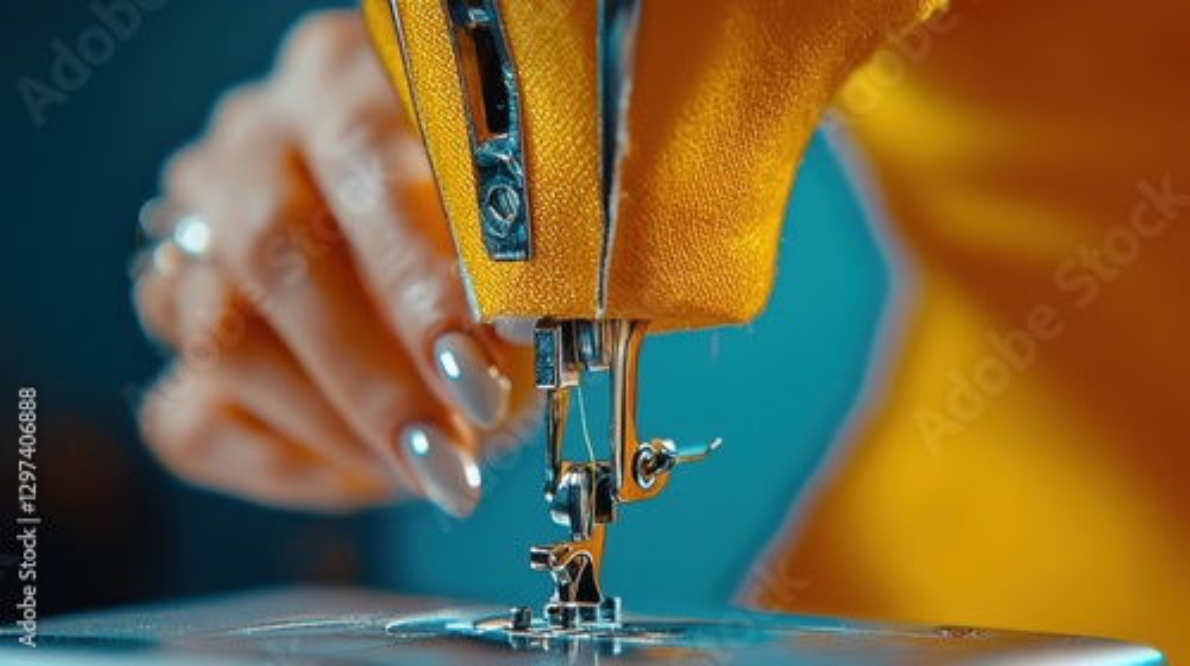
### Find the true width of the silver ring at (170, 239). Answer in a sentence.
I'd estimate 20 mm.

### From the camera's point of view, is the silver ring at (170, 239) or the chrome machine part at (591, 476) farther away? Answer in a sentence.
The silver ring is further away.

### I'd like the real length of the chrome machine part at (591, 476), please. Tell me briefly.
close to 53 mm

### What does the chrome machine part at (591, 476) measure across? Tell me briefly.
roughly 28 mm

